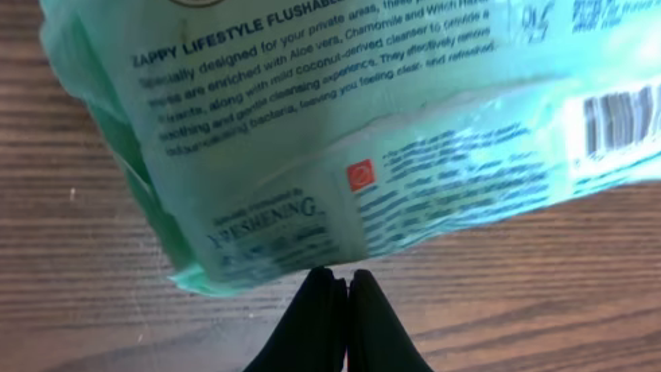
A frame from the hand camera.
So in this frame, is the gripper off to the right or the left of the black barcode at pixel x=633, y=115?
left
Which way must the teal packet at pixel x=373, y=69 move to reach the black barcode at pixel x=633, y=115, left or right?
right
